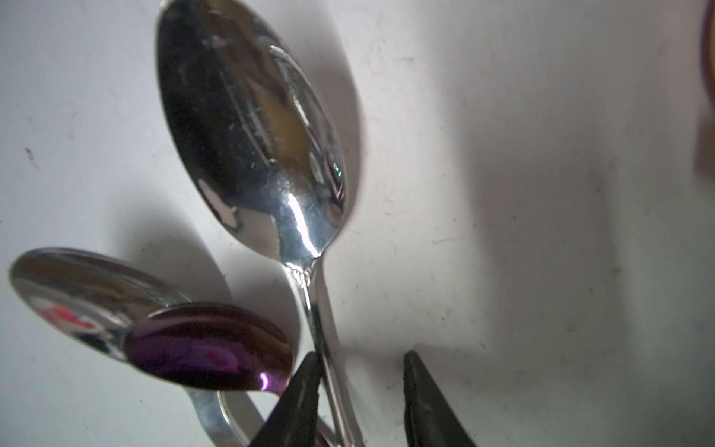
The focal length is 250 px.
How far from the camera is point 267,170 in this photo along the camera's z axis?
6.8 cm

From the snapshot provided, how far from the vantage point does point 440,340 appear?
0.305ft

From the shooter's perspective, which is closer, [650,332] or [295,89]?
[295,89]

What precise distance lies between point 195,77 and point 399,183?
0.062 meters

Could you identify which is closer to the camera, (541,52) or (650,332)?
(541,52)

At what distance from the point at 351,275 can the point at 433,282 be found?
0.095 ft

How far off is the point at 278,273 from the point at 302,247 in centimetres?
1.9

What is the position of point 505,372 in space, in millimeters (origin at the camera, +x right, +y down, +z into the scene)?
(58, 54, 96)

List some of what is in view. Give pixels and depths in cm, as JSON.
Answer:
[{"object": "bench", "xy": [503, 154], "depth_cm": 7.8}]

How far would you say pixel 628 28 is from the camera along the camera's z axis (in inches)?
2.79

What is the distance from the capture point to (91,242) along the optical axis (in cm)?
8.4

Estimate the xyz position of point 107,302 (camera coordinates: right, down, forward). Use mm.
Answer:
(-67, 20, 67)

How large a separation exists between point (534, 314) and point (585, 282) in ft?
0.066

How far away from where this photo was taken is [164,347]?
0.069m

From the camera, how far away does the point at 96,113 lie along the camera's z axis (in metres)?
0.074

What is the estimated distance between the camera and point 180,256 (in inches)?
3.35

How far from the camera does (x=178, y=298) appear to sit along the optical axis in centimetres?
7.7

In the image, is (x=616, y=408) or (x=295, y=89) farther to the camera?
(x=616, y=408)
